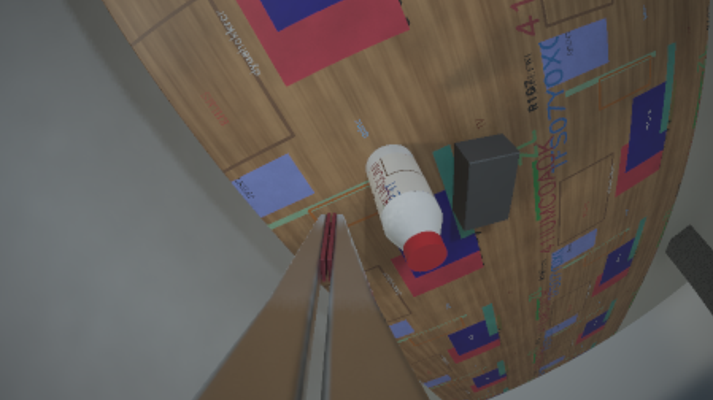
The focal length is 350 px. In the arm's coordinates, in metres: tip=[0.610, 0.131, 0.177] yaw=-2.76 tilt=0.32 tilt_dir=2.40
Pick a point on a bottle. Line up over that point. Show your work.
Bottle: at (407, 207)
Going straight down, the gripper lands at: (315, 97)
Gap right in the image ~ 0.059 m
Gap up in the image ~ -0.054 m
Image right, in the arm's axes = (cos(yaw), sin(yaw)) = (cos(-2.76), sin(-2.76)) = (-0.928, -0.372)
Image up, in the arm's axes = (-sin(yaw), cos(yaw)) = (0.372, -0.928)
Move = gap right * image right + gap up * image up = 0.059 * (-0.928, -0.372) + (-0.054) * (0.372, -0.928) = (-0.075, 0.028) m
Goal = tip + move = (0.610, 0.131) + (-0.075, 0.028) = (0.535, 0.159) m
Length of the move = sqrt((-0.075)**2 + 0.028**2) = 0.080 m
Lined up already (within 0.02 m)? 0.080 >= 0.02, so no
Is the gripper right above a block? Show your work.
Block: at (483, 180)
Going straight down, the gripper lands at: (315, 97)
Gap right in the image ~ 0.151 m
Gap up in the image ~ -0.075 m
Image right, in the arm's axes = (cos(yaw), sin(yaw)) = (cos(-2.76), sin(-2.76)) = (-0.928, -0.372)
Image up, in the arm's axes = (-sin(yaw), cos(yaw)) = (0.372, -0.928)
Move = gap right * image right + gap up * image up = 0.151 * (-0.928, -0.372) + (-0.075) * (0.372, -0.928) = (-0.168, 0.013) m
Goal = tip + move = (0.610, 0.131) + (-0.168, 0.013) = (0.442, 0.144) m
Length of the move = sqrt((-0.168)**2 + 0.013**2) = 0.169 m
Lined up (within 0.02 m)? 0.169 >= 0.02, so no
